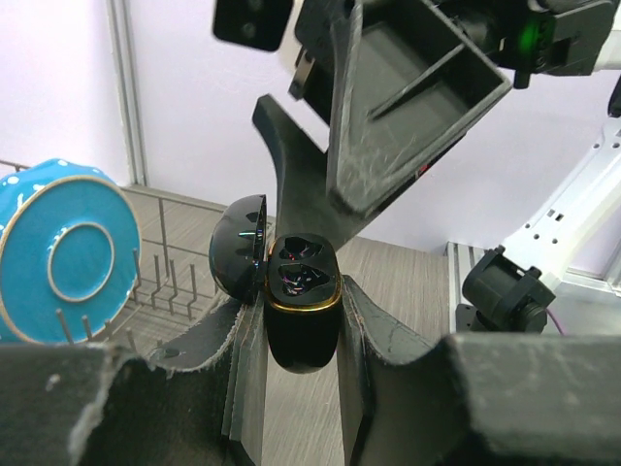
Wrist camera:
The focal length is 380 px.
1. Ranking the charging case located at (303, 330) and the spot at (520, 263) by distance from the camera, which comes out farther?
The spot at (520, 263).
2. Depth of the spot at (433, 323) from the viewer? Report lengths in cm. Round it. Say it as you would aloud.
Fifty-six centimetres.
3. Kindly provide the distance between the charging case located at (303, 330) and the spot at (527, 121). Report lengths in cm. Round it. Say it as you would aloud.
Sixty-eight centimetres.
4. What is the depth value of the spot at (527, 121)? Report lengths in cm. Round it. Say it as you would aloud.
Sixty-five centimetres.
5. I want the one farther from the camera, the spot at (457, 222) or the spot at (411, 309).
The spot at (457, 222).
6. Checking: how far is the spot at (13, 154) from the spot at (457, 222)? Report lengths in cm. Round it. Say it as you would aloud.
Eighty centimetres.
7. What's the range from the camera to the spot at (13, 154)? Report lengths in cm. Round it. Say it as you would aloud.
Sixty-one centimetres.
